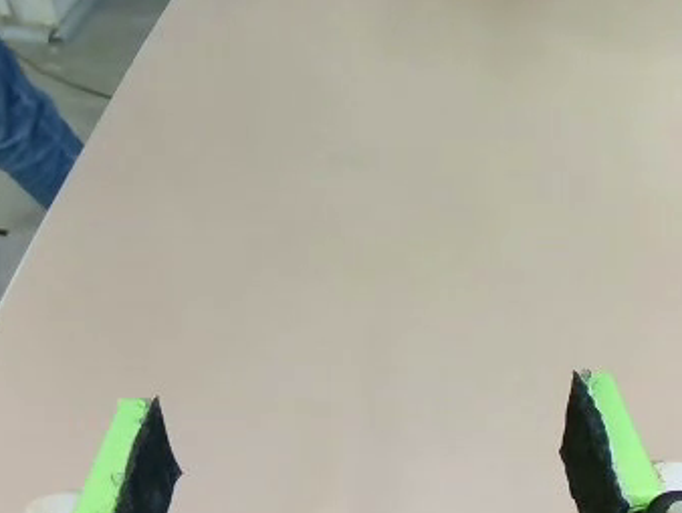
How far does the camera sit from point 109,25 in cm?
217.2

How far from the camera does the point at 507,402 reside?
51.4 cm

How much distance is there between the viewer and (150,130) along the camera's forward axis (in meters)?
0.655

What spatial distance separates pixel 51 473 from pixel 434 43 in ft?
1.795

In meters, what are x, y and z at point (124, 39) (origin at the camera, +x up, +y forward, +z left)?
(0.665, 2.132, 0.672)

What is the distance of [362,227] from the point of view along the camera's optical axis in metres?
0.600

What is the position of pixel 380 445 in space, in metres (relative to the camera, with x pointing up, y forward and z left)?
(-0.130, 0.495, -0.027)

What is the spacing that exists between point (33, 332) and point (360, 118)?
0.346 meters

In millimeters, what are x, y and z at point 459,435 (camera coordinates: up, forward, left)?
(-126, 500, -82)

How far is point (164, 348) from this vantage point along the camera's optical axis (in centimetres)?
53.3

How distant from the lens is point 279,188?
620 mm

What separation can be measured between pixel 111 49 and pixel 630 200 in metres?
1.853

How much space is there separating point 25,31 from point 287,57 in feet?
5.792

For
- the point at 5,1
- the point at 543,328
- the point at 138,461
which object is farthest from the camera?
the point at 5,1

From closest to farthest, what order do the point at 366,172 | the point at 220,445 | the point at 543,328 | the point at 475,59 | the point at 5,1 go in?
the point at 220,445 < the point at 543,328 < the point at 366,172 < the point at 475,59 < the point at 5,1

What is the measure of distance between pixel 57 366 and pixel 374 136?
33.9 cm

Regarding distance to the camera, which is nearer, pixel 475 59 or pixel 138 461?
pixel 138 461

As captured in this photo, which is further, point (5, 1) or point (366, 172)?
point (5, 1)

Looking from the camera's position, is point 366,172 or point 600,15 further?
point 600,15

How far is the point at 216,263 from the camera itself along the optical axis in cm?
57.6

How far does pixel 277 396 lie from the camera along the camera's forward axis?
514mm

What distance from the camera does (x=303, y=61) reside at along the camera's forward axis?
28.06 inches

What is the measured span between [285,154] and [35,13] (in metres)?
1.799
